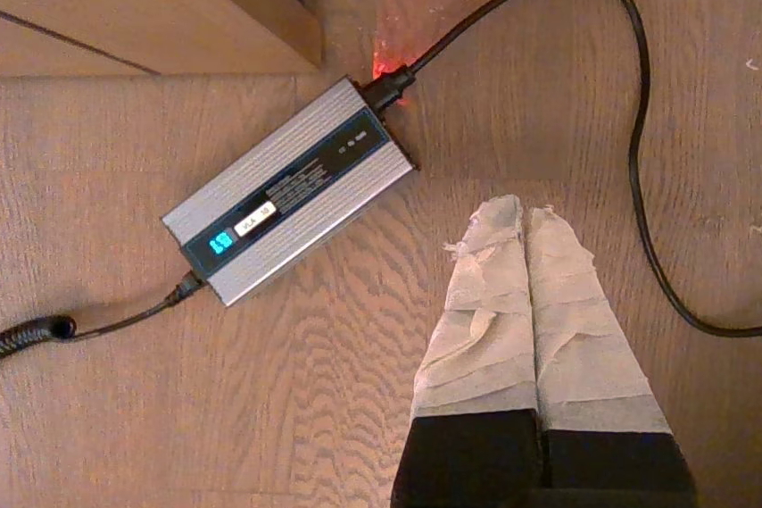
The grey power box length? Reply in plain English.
Somewhere around 212 millimetres.
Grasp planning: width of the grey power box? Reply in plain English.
I'd put it at 102 millimetres.
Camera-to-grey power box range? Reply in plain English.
Looks like 508 millimetres.
